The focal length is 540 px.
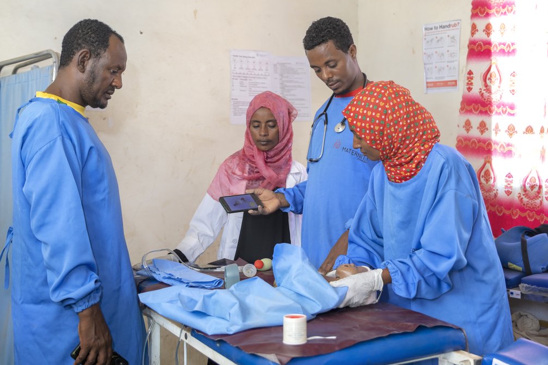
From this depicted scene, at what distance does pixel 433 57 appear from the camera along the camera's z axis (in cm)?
324

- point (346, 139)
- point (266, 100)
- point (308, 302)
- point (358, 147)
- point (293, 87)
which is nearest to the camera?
point (308, 302)

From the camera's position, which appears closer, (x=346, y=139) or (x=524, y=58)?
(x=346, y=139)

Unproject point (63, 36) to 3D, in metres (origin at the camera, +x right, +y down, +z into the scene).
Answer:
(-1.09, -0.75, 2.84)

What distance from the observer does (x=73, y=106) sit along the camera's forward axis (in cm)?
168

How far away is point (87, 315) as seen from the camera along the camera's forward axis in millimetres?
1527

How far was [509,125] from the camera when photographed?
2.75 meters

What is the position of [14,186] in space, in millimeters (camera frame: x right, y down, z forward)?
(-758, 11, 1600)

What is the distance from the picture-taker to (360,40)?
12.7 ft

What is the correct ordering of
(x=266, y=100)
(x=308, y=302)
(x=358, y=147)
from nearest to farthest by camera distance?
(x=308, y=302)
(x=358, y=147)
(x=266, y=100)

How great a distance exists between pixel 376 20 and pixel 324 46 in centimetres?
176

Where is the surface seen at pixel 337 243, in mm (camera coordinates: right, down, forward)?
(235, 228, 2016)

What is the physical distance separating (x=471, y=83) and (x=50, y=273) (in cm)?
237

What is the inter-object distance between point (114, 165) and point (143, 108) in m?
0.36

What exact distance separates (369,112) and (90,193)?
86cm

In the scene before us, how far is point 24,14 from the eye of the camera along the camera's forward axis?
271cm

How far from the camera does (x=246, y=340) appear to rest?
47.0 inches

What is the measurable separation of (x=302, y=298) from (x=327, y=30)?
3.83 feet

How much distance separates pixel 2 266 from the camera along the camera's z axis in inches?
93.8

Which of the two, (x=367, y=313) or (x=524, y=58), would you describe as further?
(x=524, y=58)

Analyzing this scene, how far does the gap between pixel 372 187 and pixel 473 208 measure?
39 centimetres

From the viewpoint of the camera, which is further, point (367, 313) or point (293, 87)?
point (293, 87)

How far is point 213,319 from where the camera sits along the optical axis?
4.28ft
